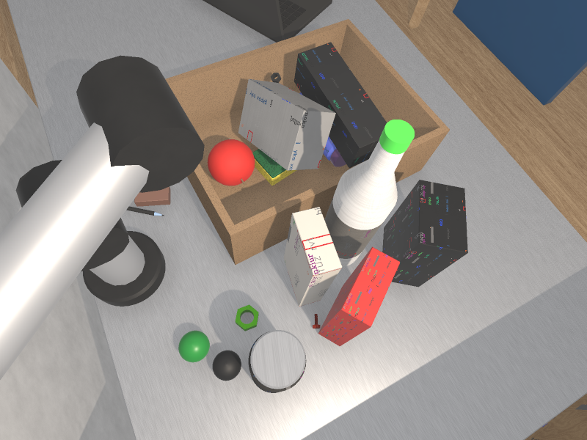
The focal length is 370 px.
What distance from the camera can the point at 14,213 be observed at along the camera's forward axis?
0.872 metres

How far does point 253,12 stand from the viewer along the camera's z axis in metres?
0.783

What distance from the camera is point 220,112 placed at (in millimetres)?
716

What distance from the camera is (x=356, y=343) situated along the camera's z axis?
0.561m

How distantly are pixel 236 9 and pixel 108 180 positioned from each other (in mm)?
670

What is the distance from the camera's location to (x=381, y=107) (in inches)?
28.29

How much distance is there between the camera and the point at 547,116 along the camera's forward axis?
6.504ft

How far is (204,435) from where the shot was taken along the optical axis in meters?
0.491

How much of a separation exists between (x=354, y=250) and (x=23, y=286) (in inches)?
15.70

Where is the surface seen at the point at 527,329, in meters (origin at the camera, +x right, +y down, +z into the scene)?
(0.379, 0.177, 0.594)

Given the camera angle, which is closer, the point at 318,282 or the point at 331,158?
the point at 318,282

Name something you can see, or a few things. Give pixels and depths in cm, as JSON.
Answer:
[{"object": "bottle", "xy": [367, 193], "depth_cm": 42.5}, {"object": "box", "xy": [342, 99], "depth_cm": 59.3}]

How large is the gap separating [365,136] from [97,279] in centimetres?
45.5

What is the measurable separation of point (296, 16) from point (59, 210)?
0.765m

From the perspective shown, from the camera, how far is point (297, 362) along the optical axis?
16.21 inches

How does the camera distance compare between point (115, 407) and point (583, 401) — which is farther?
point (115, 407)

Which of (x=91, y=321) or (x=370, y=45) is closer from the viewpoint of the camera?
(x=370, y=45)

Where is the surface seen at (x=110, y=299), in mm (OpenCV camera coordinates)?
(-261, 114, 524)
